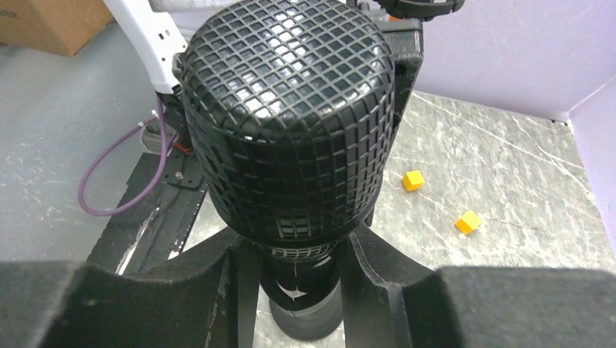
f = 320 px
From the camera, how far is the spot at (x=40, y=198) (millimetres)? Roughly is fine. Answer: about 480 mm
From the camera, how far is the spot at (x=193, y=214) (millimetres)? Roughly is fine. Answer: about 497 mm
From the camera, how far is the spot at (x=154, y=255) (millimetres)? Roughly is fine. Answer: about 456 mm
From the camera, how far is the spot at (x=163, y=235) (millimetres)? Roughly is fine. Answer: about 473 mm
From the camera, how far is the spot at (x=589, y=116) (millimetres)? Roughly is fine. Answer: about 672 mm
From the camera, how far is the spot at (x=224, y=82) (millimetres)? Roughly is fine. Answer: about 66 mm
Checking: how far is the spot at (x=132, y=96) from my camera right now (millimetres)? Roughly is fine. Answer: about 604 mm
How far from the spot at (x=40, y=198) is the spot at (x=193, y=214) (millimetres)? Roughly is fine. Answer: about 233 mm
